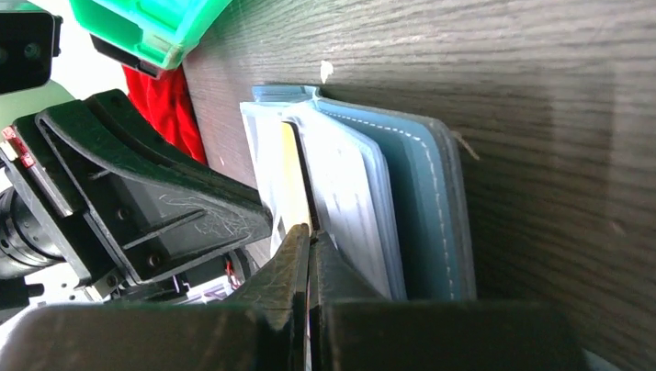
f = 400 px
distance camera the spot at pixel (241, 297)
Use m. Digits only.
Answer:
0.082
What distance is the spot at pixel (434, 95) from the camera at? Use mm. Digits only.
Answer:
92
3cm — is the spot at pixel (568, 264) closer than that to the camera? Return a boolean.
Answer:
false
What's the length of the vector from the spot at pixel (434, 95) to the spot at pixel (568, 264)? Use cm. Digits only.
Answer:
4.4
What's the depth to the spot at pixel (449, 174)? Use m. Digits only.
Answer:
0.083
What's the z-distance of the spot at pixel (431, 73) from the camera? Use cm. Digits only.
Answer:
9.1
